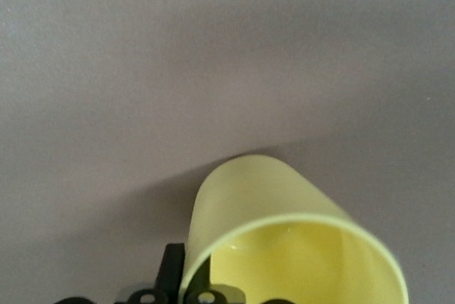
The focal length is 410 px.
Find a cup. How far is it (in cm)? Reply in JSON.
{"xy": [274, 236], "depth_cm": 21.0}
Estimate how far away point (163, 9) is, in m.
0.179
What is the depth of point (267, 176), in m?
0.167
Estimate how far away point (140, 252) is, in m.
0.209
